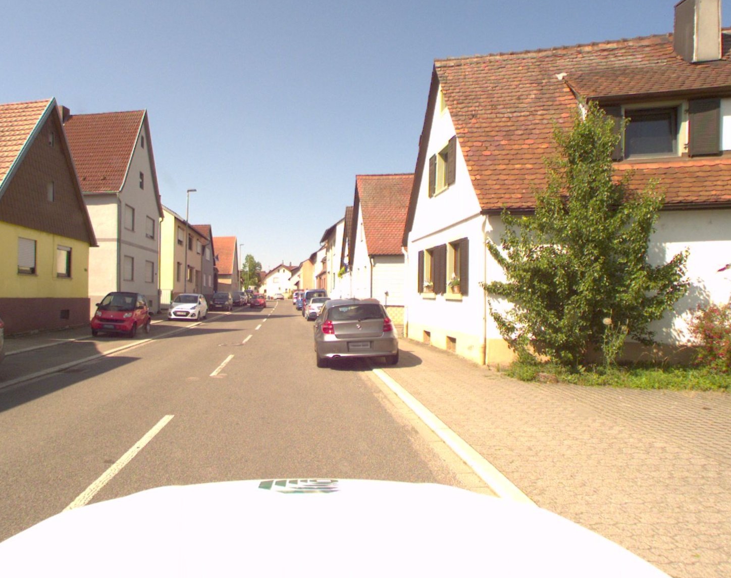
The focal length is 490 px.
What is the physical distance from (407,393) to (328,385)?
1.46 meters

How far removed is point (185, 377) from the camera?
870 centimetres

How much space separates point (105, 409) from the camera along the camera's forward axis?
6175 mm

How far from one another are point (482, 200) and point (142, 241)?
76.1 ft

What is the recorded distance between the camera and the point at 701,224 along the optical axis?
10.1 metres

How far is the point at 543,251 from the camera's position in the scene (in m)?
9.41

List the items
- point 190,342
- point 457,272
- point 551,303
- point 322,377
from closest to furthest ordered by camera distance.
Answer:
point 322,377, point 551,303, point 457,272, point 190,342

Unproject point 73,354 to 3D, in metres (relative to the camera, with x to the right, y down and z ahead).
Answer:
(-7.45, 1.64, 11.44)

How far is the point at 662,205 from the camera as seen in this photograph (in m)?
9.10

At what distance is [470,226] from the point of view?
38.2 feet

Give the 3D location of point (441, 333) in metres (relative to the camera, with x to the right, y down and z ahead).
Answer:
(1.89, 1.15, 13.33)

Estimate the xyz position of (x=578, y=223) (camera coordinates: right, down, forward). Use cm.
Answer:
(354, -111, 908)

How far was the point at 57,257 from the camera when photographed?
17.2 meters

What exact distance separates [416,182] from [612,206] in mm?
6859

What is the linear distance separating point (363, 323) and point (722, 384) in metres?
5.75

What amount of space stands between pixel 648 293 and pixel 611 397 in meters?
3.57

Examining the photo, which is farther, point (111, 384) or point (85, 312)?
point (85, 312)

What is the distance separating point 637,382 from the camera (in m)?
8.61

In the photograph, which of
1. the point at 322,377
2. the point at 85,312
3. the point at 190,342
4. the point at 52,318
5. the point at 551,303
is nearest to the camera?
the point at 322,377

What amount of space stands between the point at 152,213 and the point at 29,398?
25.5m

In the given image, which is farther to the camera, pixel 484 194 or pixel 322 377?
pixel 484 194

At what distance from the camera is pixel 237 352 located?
12.6 m

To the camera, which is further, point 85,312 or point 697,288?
point 85,312
